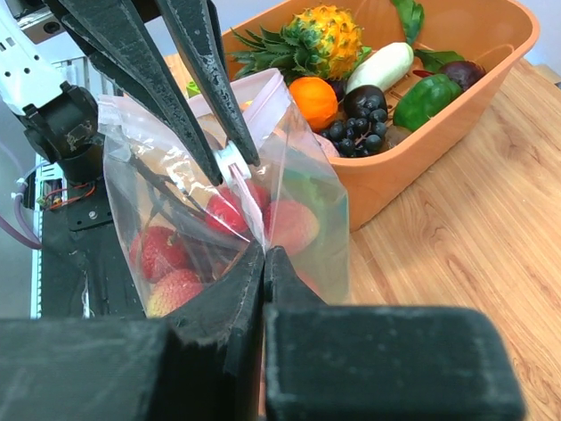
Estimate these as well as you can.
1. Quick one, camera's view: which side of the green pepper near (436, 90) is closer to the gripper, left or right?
Left.
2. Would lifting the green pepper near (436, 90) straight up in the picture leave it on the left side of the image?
No.
